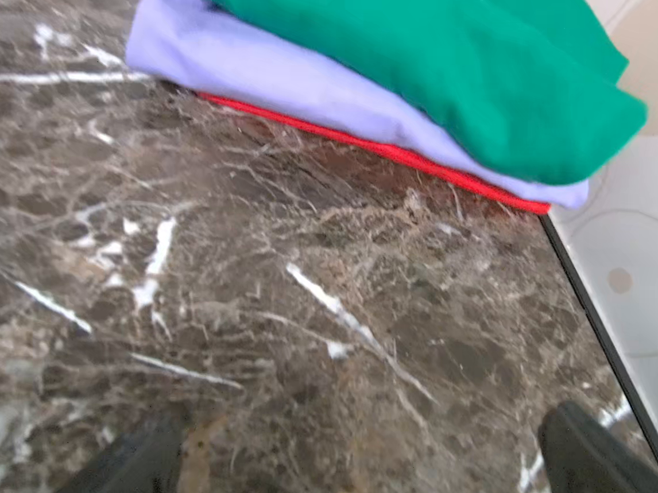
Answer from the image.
[INFO] fingertip approach offset of the green t-shirt at (408, 30): 13 cm
[INFO] the red t-shirt at (379, 149) gripper-relative location: 1 cm right; 1 cm up; 16 cm forward
[INFO] side offset from the gripper to the lavender t-shirt at (265, 72): 5 cm left
